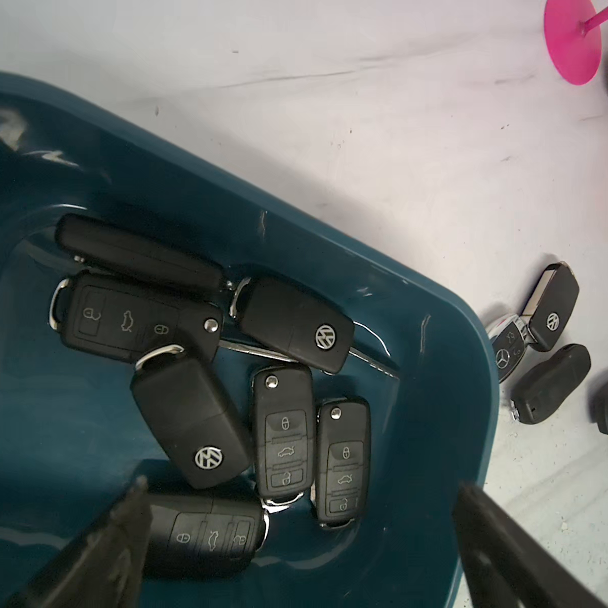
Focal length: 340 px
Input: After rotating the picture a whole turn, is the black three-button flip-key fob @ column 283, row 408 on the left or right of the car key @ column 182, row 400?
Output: right
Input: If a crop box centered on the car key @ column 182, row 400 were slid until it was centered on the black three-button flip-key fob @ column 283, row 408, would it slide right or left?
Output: right
